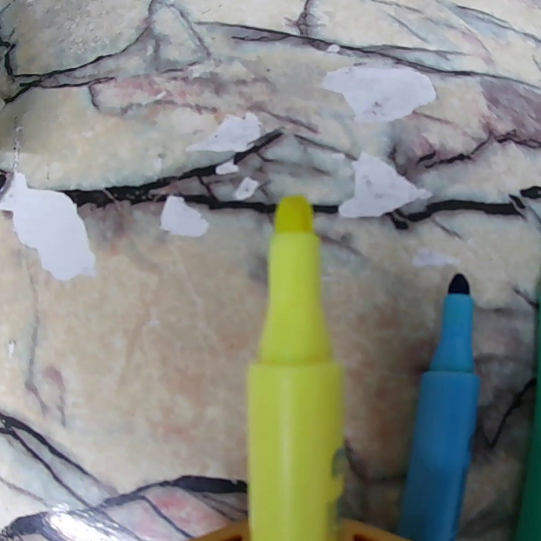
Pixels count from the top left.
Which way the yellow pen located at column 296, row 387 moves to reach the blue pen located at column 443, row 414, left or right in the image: right.
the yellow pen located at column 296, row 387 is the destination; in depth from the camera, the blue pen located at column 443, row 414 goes closer
